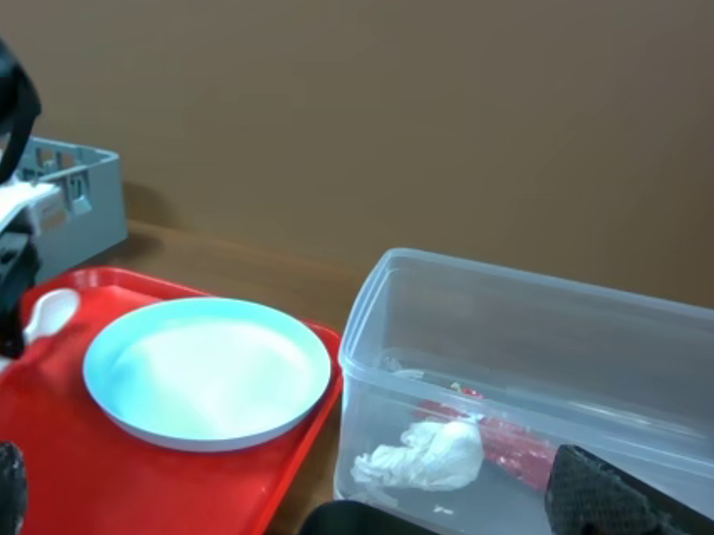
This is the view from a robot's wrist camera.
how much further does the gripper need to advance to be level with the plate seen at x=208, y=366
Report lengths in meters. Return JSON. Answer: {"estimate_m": 0.286}
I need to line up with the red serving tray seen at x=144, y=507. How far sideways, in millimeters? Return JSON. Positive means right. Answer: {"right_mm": -81}
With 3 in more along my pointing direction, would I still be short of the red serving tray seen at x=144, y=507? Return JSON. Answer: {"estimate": true}
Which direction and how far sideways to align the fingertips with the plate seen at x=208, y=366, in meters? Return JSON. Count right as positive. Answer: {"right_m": -0.063}
